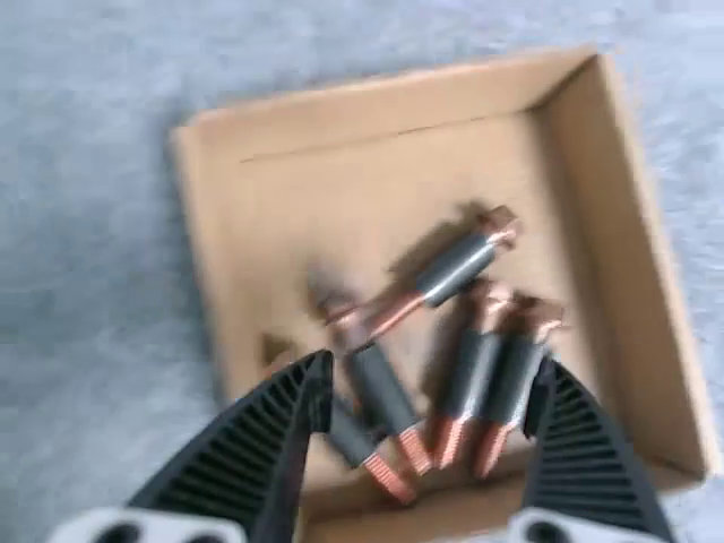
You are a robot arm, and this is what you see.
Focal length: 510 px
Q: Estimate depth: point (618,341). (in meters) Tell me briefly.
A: The distance between the lens and point (618,341) is 0.213m.
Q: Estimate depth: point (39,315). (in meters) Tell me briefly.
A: The distance between the lens and point (39,315) is 0.207m.
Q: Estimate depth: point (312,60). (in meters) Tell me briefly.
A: The distance between the lens and point (312,60) is 0.222m.
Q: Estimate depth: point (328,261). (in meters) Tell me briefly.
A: The distance between the lens and point (328,261) is 0.213m.
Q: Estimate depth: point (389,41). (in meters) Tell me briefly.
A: The distance between the lens and point (389,41) is 0.225m.
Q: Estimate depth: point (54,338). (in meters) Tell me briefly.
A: The distance between the lens and point (54,338) is 0.207m.
